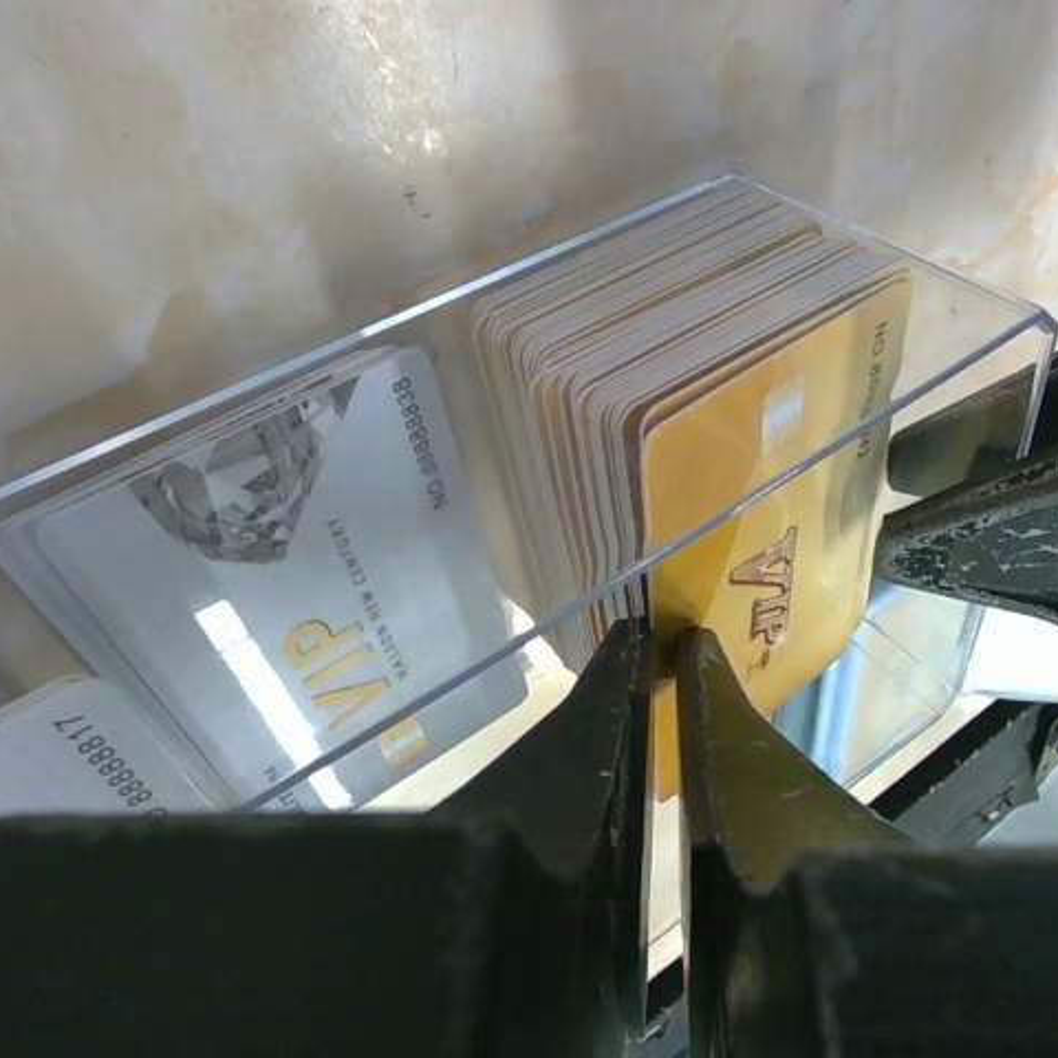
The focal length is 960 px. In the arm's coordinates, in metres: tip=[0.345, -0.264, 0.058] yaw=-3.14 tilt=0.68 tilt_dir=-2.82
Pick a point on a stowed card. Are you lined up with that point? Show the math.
Stowed card: pixel (258, 578)
Going straight down, the gripper lands at: (661, 652)
Offset right in the image ≈ -0.047 m
Offset up in the image ≈ 0.017 m
Image right, in the arm's axes = (cos(yaw), sin(yaw)) = (cos(-3.14), sin(-3.14)) = (-1.000, -0.002)
Image up, in the arm's axes = (-sin(yaw), cos(yaw)) = (0.002, -1.000)
Move = offset right × image right + offset up × image up = -0.047 × (-1.000, -0.002) + 0.017 × (0.002, -1.000) = (0.047, -0.017) m
Target = tip + move = (0.345, -0.264) + (0.047, -0.017) = (0.392, -0.281) m
Length of the move = √(0.047² + (-0.017)²) = 0.050 m
Lined up (within 0.02 m)? 0.050 ≥ 0.02, so no
